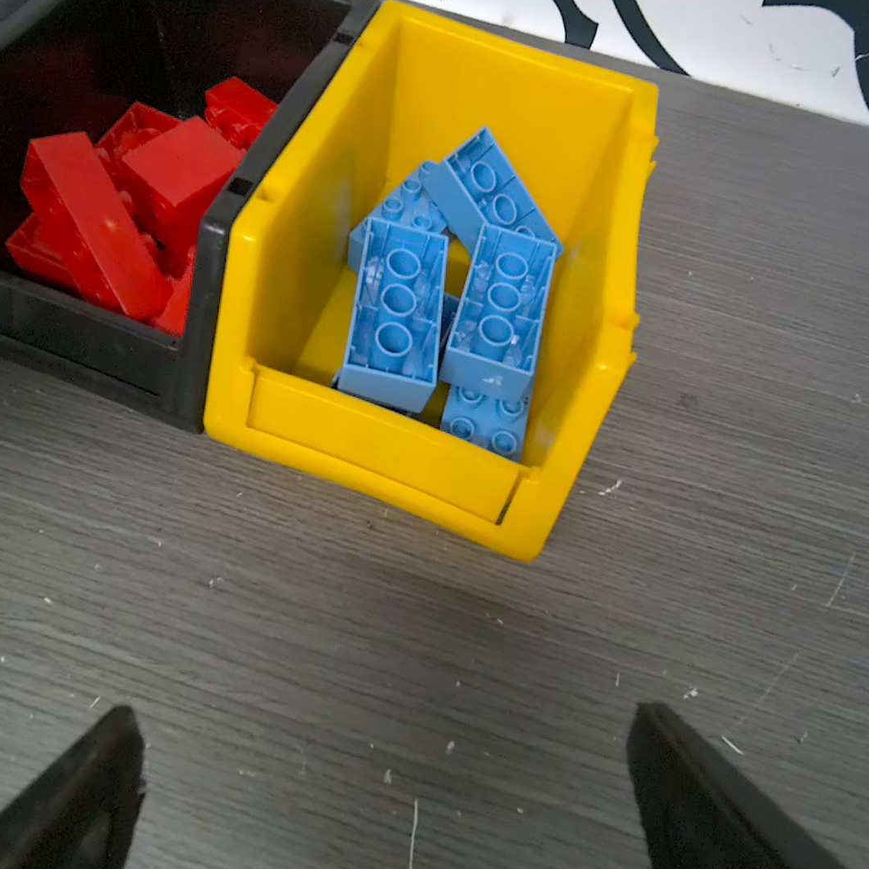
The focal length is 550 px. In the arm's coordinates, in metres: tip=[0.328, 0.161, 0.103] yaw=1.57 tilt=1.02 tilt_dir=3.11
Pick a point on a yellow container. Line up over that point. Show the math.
Yellow container: pixel (381, 450)
Spot straight below the gripper: (375, 754)
Offset right in the image ≈ 0.001 m
Offset up in the image ≈ 0.079 m
Image right, in the arm's axes = (cos(yaw), sin(yaw)) = (cos(1.57), sin(1.57)) = (0.001, 1.000)
Image up, in the arm's axes = (-sin(yaw), cos(yaw)) = (-1.000, 0.001)
Move = offset right * image right + offset up * image up = 0.001 * (0.001, 1.000) + 0.079 * (-1.000, 0.001) = (-0.079, 0.001) m
Goal = tip + move = (0.328, 0.161) + (-0.079, 0.001) = (0.249, 0.162) m
Length of the move = sqrt((-0.079)^2 + 0.001^2) = 0.079 m
Lined up to begin with (within 0.02 m)? 0.079 >= 0.02, so no
